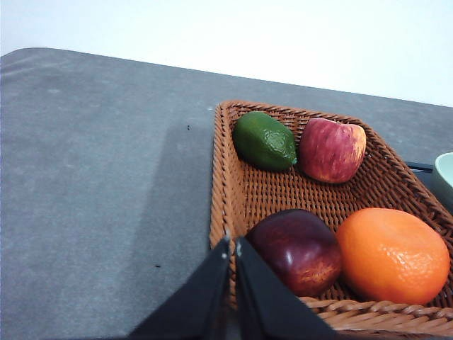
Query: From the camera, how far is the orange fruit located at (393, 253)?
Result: ~210 mm
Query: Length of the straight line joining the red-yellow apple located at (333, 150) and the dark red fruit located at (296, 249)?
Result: ~164 mm
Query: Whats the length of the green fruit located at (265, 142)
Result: ~82 mm
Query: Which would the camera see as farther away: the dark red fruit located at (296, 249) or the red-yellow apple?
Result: the red-yellow apple
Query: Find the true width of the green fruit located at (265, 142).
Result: ~57 mm
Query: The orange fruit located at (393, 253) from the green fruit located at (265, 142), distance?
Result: ~177 mm
